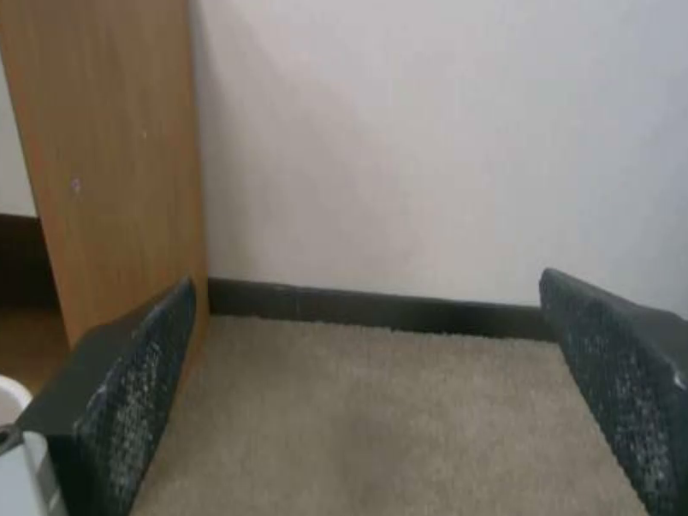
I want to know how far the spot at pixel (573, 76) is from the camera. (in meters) The depth is 0.604 meters.
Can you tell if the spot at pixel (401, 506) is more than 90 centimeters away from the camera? no
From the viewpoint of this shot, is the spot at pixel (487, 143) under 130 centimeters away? yes
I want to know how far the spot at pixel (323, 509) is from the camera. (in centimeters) The camera is 49.2 centimeters from the spot at pixel (323, 509).
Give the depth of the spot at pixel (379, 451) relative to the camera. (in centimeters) Around 56.5 centimeters.
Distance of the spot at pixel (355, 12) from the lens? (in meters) Somewhere near 0.575 meters.
